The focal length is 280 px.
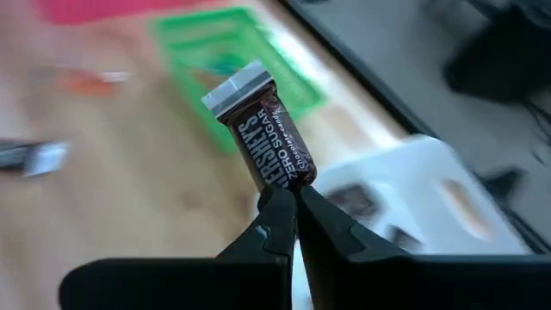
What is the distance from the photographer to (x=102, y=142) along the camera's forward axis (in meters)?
0.251

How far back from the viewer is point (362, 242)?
2.51 inches

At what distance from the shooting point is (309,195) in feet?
0.313

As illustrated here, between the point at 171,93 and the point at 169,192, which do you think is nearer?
the point at 169,192

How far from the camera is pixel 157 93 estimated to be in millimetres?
293

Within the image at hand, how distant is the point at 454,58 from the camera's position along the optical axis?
208.0 cm

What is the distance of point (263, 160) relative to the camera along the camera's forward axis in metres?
0.116

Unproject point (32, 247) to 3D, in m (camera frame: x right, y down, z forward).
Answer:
(-0.172, 0.067, 0.198)

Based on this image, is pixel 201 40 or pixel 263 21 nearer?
pixel 201 40

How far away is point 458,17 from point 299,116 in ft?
10.156

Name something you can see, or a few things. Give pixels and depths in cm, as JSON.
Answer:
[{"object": "brown bar", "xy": [268, 141], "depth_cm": 11.7}]

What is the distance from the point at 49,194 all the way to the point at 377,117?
0.356 m

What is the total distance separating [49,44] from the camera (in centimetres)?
28.7

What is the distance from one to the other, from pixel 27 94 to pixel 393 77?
2.017m

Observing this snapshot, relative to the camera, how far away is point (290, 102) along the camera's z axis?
310 mm

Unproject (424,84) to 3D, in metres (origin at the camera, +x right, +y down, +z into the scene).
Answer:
(1.070, -0.485, 1.978)

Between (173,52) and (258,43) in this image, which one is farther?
(258,43)

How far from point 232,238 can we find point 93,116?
0.172m
